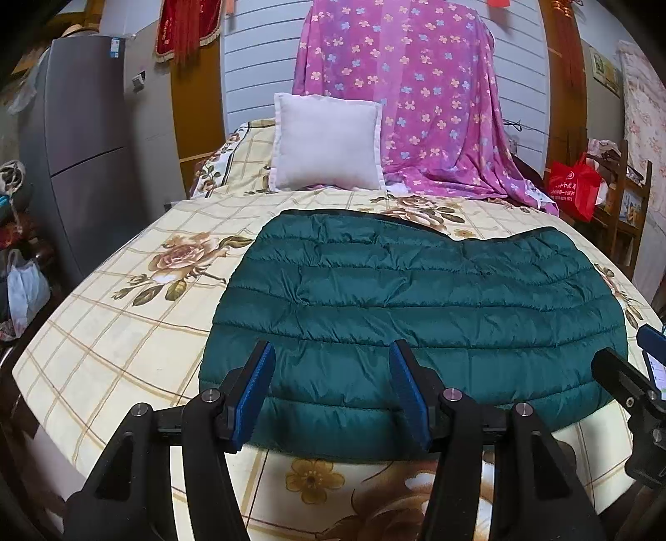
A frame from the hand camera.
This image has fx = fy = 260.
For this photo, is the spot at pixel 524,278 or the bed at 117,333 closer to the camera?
spot at pixel 524,278
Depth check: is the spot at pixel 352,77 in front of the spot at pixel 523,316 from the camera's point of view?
nope
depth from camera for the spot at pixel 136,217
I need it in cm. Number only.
127.0
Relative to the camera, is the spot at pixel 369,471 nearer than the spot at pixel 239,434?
nope
